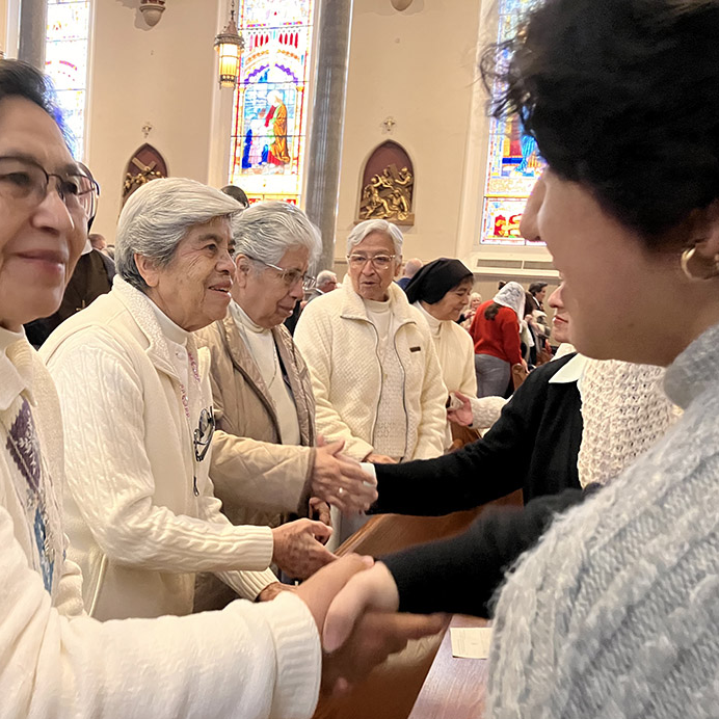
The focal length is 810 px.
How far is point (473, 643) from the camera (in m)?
1.864
